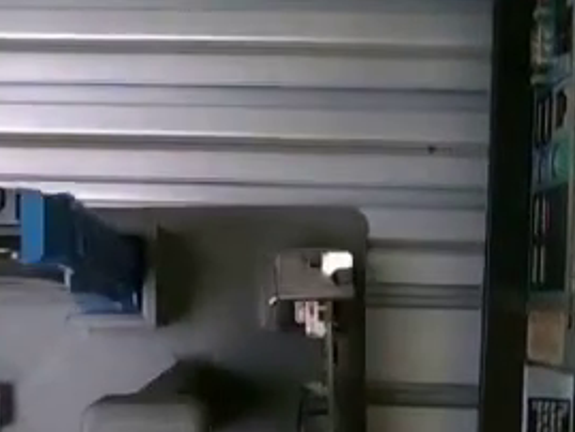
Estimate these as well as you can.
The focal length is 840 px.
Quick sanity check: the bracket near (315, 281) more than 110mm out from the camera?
Yes.
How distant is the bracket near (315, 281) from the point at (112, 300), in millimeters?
Close to 96mm.
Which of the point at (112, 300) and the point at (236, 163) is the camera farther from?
The point at (236, 163) lies farther out.
